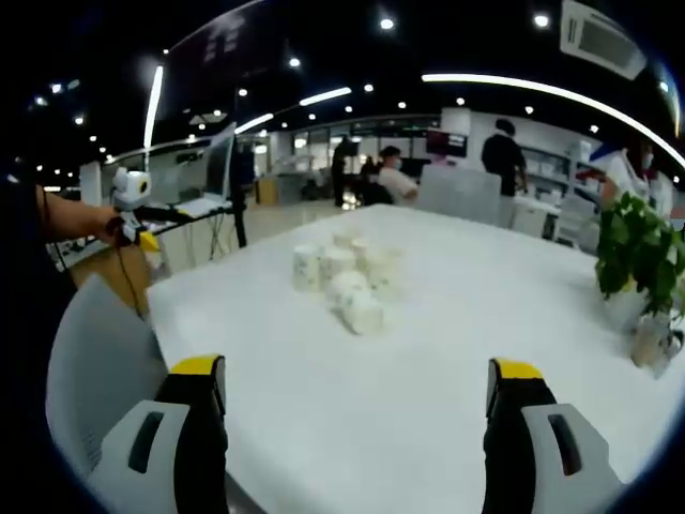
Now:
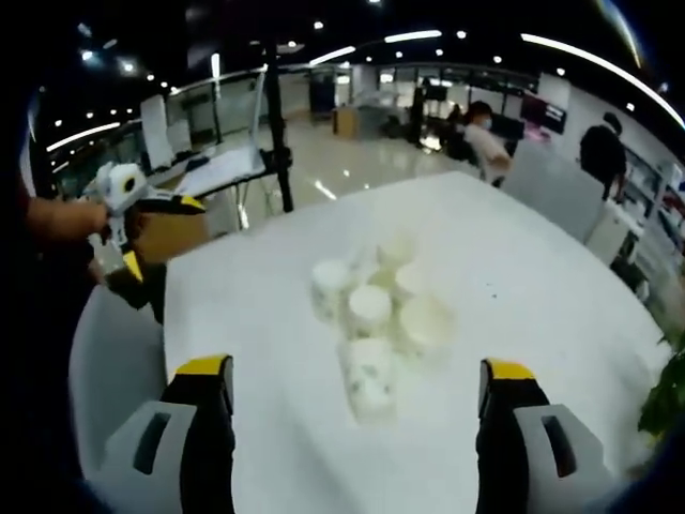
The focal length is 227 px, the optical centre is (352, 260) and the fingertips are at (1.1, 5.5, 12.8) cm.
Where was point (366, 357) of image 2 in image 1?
[350, 280]
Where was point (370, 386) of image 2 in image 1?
[360, 295]
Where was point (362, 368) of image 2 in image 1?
[350, 288]
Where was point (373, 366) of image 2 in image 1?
[357, 285]
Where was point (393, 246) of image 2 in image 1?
[345, 233]
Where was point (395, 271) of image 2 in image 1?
[351, 240]
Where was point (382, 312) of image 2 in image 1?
[351, 255]
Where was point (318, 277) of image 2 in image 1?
[298, 250]
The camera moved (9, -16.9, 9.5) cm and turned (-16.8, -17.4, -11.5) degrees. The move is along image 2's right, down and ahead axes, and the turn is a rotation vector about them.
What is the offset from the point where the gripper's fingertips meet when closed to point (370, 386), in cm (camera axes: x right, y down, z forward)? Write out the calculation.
Same point in image 1: (360, 295)
Lens distortion: too large to triangulate
Estimated depth ≈ 21.8 cm
Right of the camera ≈ 2.0 cm
Down from the camera ≈ 13.6 cm
From the fingertips = (right, down, depth) − fingertips = (2.0, 13.6, 21.8) − (1.1, 5.5, 12.8) = (0.9, 8.1, 9.0) cm
Would closing now pinch that exact spot? no
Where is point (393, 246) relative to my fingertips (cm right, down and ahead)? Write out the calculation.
Same point in image 1: (345, 233)
Lens distortion: small
Without the rotation = (345, 233) rotated by (16.8, 17.4, 11.5) degrees = (432, 165)
Parallax in y = 165 − 246 = -81 px
Pixels from centre = 165 − 260 = -95 px
Depth = (focal length × move down − pixels from centre × move ahead) / parallax = (227 × (-16.9) − (-95) × 9.5) / (-81) = (-3836.3 − (-902.5)) / (-81) = -2933.8 / (-81) = 36.2 cm
Right of the camera = (x − centre x) × depth / focal length = (393 − 352) × 36.2 / 227 = 6.5 cm
Down from the camera = (y − centre y) × depth / focal length = (246 − 260) × 36.2 / 227 = -2.2 cm
From the fingertips = (right, down, depth) − fingertips = (6.5, -2.2, 36.2) − (1.1, 5.5, 12.8) = (5.4, -7.7, 23.4) cm
Would closing now pinch that exact spot? no
